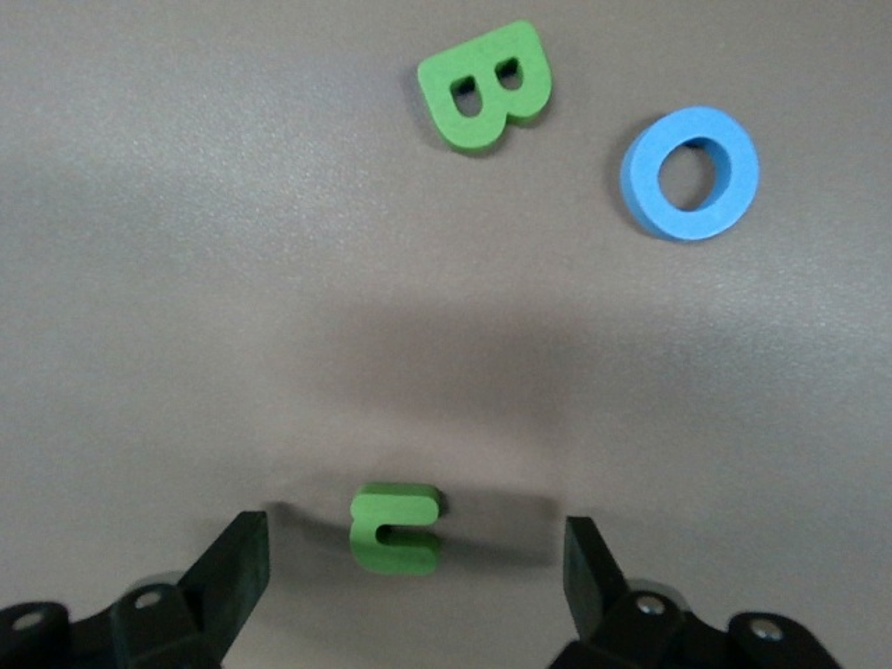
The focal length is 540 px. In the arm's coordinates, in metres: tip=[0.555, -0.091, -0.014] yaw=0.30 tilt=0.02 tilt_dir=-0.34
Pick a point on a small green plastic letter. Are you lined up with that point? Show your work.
Small green plastic letter: at (475, 63)
Spot straight below the gripper: (416, 544)
Offset right in the picture ≈ 0.020 m
Offset up in the picture ≈ 0.132 m
Picture right, in the arm's axes = (cos(yaw), sin(yaw)) = (cos(0.30), sin(0.30)) = (0.955, 0.296)
Picture up, in the arm's axes = (-sin(yaw), cos(yaw)) = (-0.296, 0.955)
Move = offset right * picture right + offset up * picture up = 0.020 * (0.955, 0.296) + 0.132 * (-0.296, 0.955) = (-0.020, 0.132) m
Target = tip + move = (0.555, -0.091) + (-0.020, 0.132) = (0.535, 0.041) m
Length of the move = sqrt((-0.020)^2 + 0.132^2) = 0.134 m
Lined up (within 0.02 m)? 0.134 >= 0.02, so no
